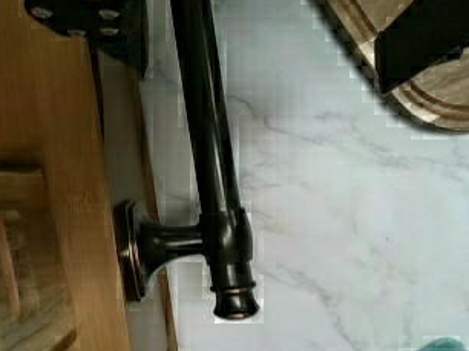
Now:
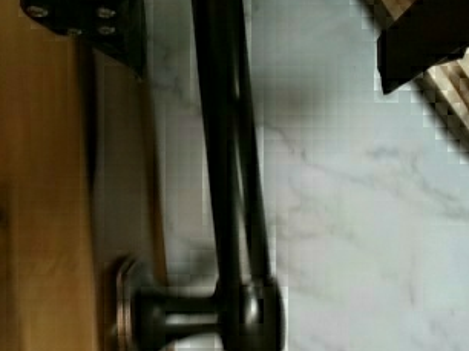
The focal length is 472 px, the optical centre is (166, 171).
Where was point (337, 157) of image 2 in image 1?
[292, 120]
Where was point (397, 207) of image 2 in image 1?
[341, 158]
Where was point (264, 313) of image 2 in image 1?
[236, 234]
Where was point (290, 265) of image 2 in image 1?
[257, 209]
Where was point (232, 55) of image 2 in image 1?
[204, 40]
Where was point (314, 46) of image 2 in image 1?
[271, 31]
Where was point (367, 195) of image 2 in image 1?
[316, 150]
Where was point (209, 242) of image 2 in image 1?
[192, 196]
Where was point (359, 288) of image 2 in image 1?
[313, 225]
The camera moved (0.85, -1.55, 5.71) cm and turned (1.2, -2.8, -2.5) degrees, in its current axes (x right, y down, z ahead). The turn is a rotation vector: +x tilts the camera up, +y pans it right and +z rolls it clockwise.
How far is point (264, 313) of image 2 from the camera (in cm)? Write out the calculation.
Same point in image 1: (236, 234)
Lens distortion: small
With the camera's turn undone = (236, 234) rotated by (-1.2, 2.8, 2.5) degrees = (257, 248)
Parallax in y = 248 - 313 = -65 px
Pixels from centre = 248 - 171 = 77 px
Depth = (focal length × move down - pixels from centre × move ahead) / parallax = (472 × (-1.55) - 77 × 5.71) / (-65) = (-731.6 - 439.67) / (-65) = -1171.27 / (-65) = 18.0 cm
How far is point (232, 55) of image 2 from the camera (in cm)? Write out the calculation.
Same point in image 1: (204, 40)
Lens distortion: small
With the camera's turn undone = (204, 40) rotated by (-1.2, 2.8, 2.5) degrees = (233, 52)
Parallax in y = 52 - 55 = -3 px, too small to triangulate
Depth by eye ≈ 19.2 cm
